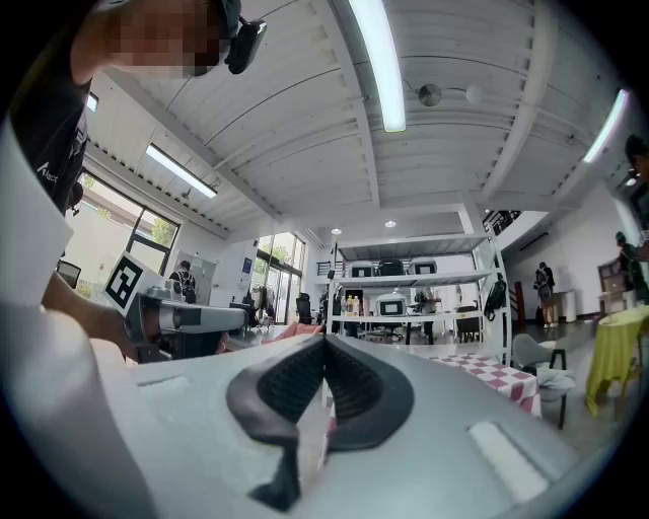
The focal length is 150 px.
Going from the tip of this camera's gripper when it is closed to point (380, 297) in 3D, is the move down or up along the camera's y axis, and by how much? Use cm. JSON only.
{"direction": "down", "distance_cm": 37.1}

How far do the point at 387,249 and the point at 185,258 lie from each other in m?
3.654

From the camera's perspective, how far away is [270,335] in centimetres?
399.8

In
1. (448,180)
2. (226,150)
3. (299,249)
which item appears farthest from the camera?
(299,249)

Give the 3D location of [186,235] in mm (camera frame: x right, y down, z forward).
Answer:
(-3181, -540, 2795)

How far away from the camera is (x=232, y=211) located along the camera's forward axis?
117.72 inches

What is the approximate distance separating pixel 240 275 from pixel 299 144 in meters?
3.907

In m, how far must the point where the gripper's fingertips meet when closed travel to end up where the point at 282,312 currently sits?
6.313

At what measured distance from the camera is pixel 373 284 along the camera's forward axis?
76.82 inches

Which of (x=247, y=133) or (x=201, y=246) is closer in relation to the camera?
(x=247, y=133)

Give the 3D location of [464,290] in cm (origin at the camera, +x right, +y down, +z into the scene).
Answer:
(410.6, 91.7, 350.0)

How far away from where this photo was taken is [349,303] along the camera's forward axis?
65.28 inches

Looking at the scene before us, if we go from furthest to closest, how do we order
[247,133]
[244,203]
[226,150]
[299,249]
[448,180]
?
[299,249], [244,203], [448,180], [226,150], [247,133]

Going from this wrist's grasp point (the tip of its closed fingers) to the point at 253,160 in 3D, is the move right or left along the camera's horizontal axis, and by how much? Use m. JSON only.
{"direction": "left", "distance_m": 0.995}

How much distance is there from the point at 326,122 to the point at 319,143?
286 millimetres

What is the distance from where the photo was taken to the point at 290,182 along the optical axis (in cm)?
225.7

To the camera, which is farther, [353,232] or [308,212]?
[353,232]

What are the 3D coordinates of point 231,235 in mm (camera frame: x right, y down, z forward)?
(-2545, -644, 3809)

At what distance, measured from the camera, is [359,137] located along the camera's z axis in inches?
58.83

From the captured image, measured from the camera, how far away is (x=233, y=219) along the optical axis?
330.1 cm

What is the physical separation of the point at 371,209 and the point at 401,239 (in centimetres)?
108.7

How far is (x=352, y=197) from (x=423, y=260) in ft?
5.100

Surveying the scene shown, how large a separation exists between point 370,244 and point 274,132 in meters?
1.756

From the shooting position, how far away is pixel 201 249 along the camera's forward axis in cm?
314.0

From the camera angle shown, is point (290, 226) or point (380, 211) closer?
point (380, 211)

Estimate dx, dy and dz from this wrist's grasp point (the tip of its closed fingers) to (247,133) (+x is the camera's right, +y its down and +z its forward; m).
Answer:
(-0.915, -1.572, 1.316)

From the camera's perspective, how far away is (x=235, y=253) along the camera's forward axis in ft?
13.565
